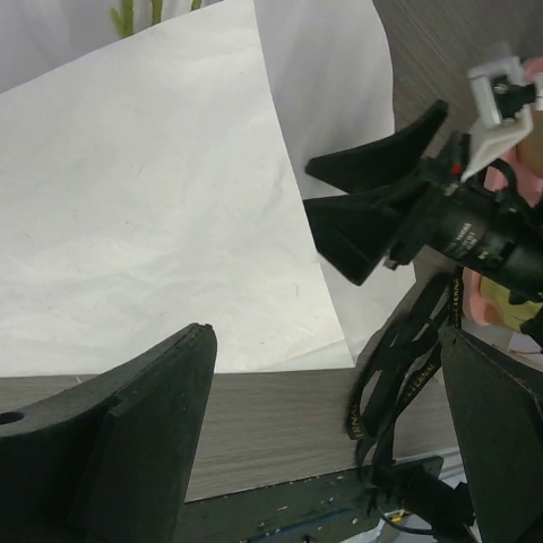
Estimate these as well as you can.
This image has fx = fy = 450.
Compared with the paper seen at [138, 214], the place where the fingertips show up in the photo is lower.
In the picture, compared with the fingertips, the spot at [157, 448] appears lower.
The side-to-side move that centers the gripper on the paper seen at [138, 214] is 12.4 cm to the left.
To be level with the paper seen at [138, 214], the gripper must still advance 13.3 cm.
